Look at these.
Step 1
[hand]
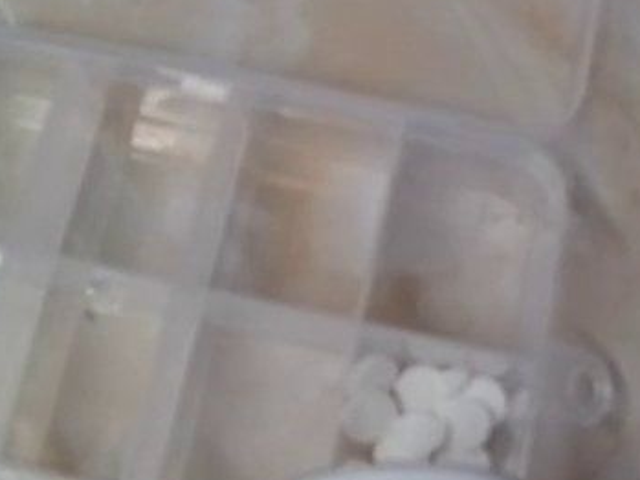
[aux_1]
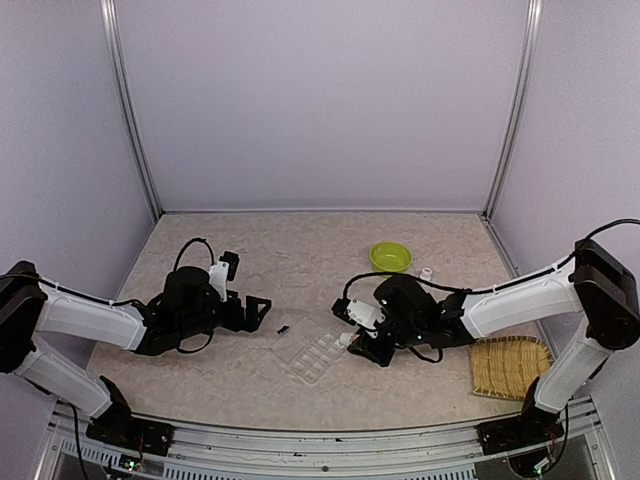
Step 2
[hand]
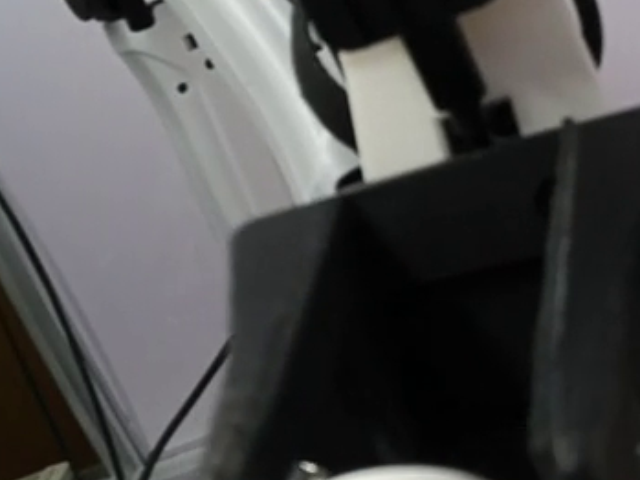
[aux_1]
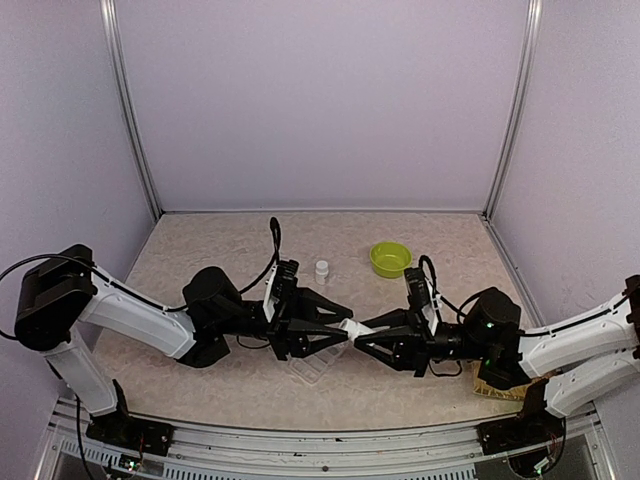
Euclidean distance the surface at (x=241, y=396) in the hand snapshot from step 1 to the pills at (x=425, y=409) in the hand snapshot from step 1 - 28 mm
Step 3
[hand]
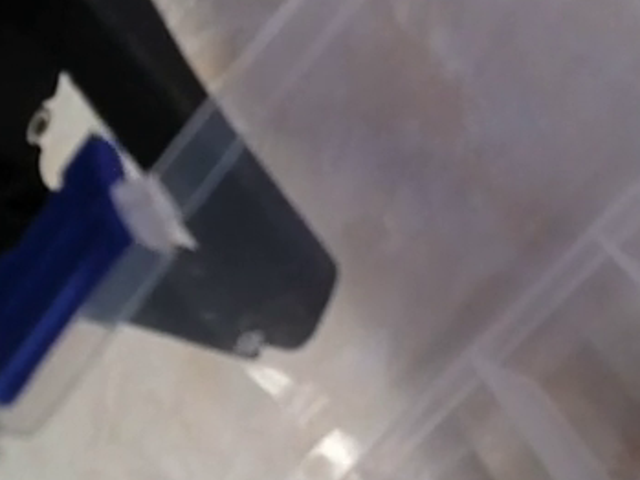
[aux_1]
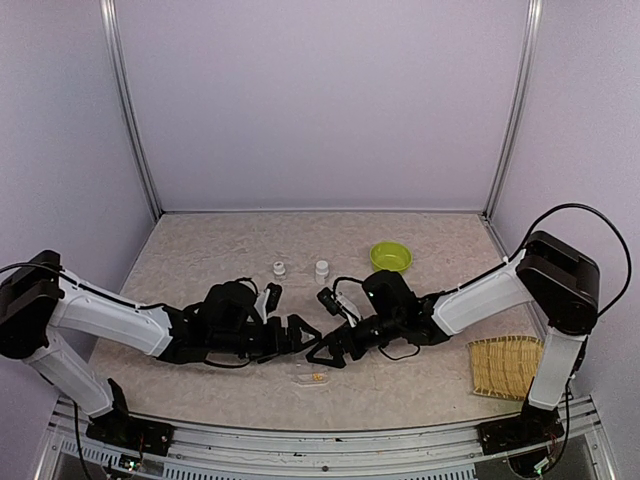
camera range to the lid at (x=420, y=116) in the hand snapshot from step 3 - 180 mm
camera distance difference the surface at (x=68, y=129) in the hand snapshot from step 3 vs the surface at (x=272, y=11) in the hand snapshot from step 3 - 48 mm
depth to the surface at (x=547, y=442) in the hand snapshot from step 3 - 141 mm
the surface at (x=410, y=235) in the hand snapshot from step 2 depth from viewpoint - 160 mm
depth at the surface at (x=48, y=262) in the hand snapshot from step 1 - 148 mm
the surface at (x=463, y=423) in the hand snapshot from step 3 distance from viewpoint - 152 mm
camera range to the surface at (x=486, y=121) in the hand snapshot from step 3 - 169 mm
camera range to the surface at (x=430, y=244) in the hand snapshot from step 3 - 169 mm
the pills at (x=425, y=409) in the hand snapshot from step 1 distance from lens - 140 mm
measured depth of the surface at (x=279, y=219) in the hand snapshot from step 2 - 161 mm
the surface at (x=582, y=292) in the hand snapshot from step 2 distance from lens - 108 mm
